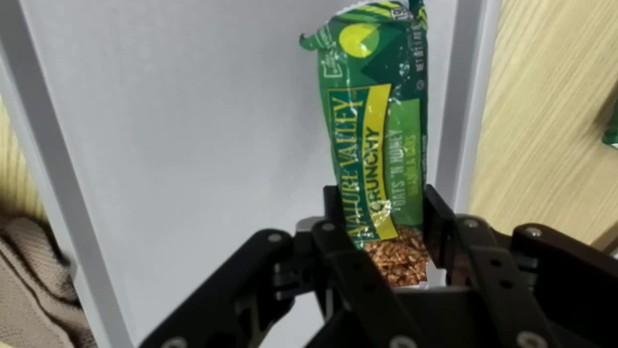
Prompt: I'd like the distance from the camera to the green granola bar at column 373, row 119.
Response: Estimated at 5.3 in.

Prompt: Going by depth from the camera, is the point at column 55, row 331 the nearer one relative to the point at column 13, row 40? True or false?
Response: False.

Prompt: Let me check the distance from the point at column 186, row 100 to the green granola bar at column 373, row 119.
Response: My estimate is 6.2 in.

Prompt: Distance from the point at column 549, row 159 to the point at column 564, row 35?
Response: Somewhere around 3.4 in.

